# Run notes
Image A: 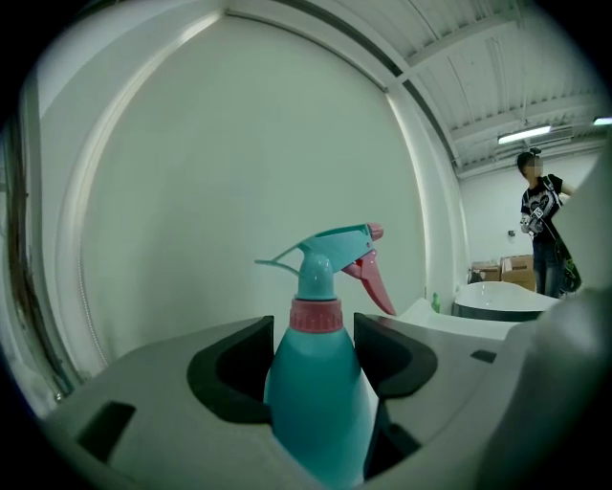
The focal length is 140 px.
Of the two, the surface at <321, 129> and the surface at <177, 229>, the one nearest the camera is the surface at <177, 229>.
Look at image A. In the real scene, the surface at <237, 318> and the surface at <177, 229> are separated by 21 centimetres, point to point.
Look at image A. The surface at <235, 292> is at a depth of 27 centimetres.
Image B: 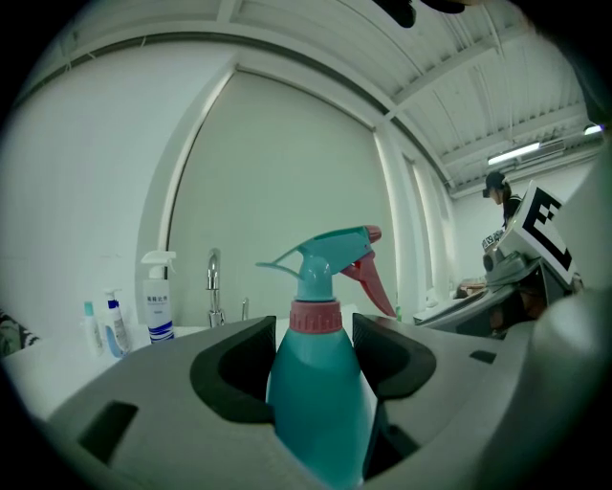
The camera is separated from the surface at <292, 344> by 8 centimetres.
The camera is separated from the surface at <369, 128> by 138 centimetres.
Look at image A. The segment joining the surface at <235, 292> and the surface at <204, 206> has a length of 19 centimetres.
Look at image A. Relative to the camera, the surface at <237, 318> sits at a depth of 27 centimetres.
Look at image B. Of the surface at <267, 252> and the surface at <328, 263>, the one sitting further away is the surface at <267, 252>.
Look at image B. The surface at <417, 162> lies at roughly 184 centimetres from the camera.
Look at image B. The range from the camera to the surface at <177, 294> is 44 centimetres.
